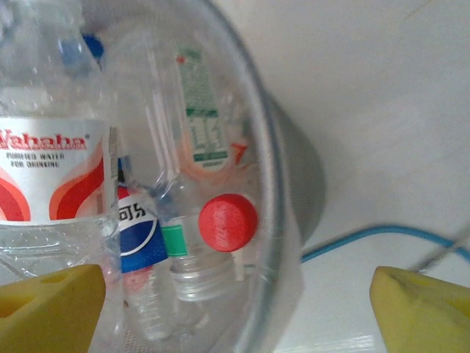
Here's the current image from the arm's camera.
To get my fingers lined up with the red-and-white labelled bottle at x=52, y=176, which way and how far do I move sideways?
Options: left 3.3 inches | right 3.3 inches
left 3.3 inches
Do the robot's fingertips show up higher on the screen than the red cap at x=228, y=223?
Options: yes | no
no
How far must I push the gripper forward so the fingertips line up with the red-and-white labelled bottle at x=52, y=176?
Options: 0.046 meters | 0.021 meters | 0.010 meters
0.046 meters
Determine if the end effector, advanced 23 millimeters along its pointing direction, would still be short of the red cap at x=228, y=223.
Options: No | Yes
Yes
